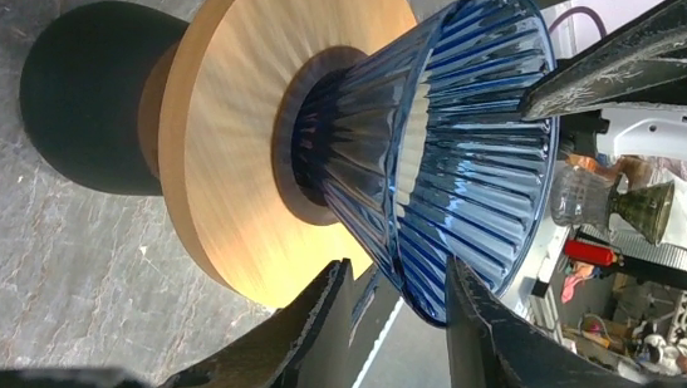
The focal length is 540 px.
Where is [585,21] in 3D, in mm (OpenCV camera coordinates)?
(339, -241, 726)

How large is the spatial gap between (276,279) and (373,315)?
1.115 ft

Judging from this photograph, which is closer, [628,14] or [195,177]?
[195,177]

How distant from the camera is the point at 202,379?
0.072 m

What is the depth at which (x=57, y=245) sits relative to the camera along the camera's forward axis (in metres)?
0.272

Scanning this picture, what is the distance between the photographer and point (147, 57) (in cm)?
21.9

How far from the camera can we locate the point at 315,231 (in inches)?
7.44

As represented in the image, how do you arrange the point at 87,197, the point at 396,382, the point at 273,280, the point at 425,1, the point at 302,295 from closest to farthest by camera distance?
the point at 302,295
the point at 273,280
the point at 87,197
the point at 425,1
the point at 396,382

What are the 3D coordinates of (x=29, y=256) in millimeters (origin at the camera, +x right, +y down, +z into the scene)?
(-142, 29, 263)

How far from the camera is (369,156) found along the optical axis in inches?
5.12

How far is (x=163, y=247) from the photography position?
31.8cm

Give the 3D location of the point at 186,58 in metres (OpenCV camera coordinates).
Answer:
(-0.039, -0.034, 0.142)

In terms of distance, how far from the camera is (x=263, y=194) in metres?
0.166

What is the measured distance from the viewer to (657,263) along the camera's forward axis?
13.525 ft

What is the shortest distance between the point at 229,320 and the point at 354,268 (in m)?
0.185

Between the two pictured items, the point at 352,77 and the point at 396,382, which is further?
the point at 396,382

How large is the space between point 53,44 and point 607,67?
0.210 metres

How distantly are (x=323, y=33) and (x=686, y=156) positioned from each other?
0.386 meters

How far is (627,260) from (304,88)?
4725 millimetres

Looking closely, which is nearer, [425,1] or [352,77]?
[352,77]

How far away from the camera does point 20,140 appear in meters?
0.249

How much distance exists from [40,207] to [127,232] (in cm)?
4.6

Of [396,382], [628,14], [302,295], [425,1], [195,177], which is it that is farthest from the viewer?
[628,14]
